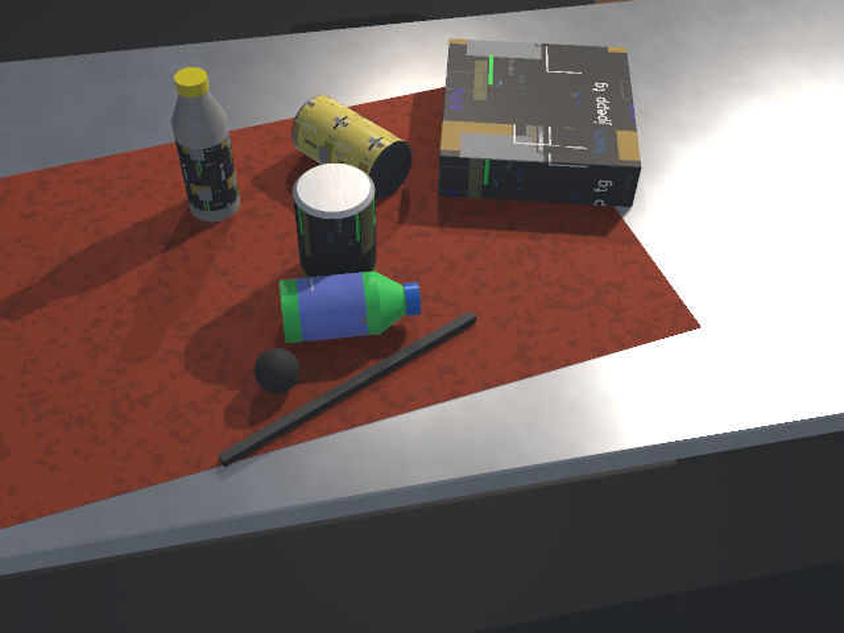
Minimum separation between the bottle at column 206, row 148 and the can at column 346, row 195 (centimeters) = 10.2 cm
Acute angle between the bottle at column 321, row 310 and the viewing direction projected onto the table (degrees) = 81 deg
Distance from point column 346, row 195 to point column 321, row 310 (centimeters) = 10.5 cm
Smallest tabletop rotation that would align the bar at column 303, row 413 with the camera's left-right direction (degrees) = 37 deg
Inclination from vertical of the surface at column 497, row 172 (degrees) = 0 deg
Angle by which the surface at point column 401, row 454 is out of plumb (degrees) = 90 deg
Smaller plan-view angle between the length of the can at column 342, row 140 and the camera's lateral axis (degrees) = 42 deg
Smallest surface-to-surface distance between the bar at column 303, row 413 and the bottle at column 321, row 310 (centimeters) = 1.9 cm
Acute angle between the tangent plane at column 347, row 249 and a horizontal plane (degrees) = 90 deg
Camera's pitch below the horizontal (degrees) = 49 deg
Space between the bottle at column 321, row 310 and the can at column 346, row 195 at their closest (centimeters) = 0.6 cm
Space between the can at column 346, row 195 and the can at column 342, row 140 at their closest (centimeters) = 5.8 cm
